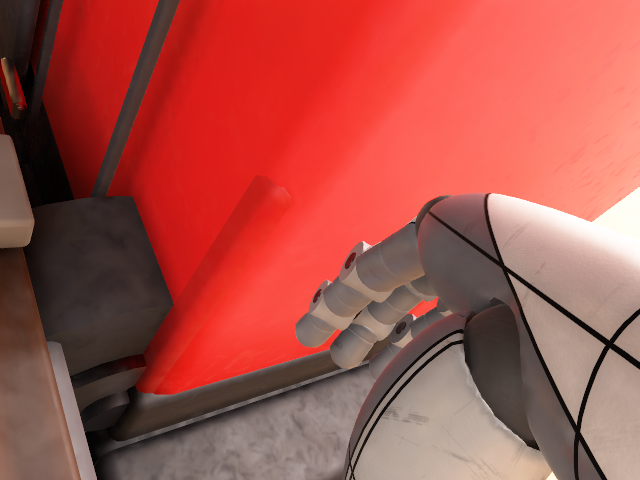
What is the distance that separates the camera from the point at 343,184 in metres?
0.487

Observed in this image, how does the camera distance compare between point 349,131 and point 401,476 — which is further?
point 349,131

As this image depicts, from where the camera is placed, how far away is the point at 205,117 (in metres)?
0.560

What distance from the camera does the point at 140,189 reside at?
0.699 meters

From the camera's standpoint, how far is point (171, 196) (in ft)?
2.074

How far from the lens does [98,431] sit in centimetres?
83.3

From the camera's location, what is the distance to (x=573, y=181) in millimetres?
830

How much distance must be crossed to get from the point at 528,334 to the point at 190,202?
1.824ft

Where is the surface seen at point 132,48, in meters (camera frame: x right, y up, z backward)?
(-0.254, 0.260, -0.688)

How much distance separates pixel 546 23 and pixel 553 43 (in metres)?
0.037

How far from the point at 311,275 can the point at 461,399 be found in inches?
22.18

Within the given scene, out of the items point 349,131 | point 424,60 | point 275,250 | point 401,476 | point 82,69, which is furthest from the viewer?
point 82,69

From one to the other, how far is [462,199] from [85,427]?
794 mm

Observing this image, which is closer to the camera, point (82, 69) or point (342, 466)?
point (82, 69)

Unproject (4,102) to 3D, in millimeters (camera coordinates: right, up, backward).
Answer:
(-653, 284, -1050)

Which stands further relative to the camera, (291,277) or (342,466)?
(342,466)

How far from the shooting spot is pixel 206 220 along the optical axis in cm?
57.3

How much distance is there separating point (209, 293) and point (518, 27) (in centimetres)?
41.3

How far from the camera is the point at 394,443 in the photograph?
8.6 centimetres

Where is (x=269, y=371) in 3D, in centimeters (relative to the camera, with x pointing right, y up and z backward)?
(-9.1, -23.6, -91.1)

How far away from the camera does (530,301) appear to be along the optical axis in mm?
79

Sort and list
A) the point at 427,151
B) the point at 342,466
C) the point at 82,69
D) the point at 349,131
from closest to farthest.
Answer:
the point at 349,131 → the point at 427,151 → the point at 82,69 → the point at 342,466

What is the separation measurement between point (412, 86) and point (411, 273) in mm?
289
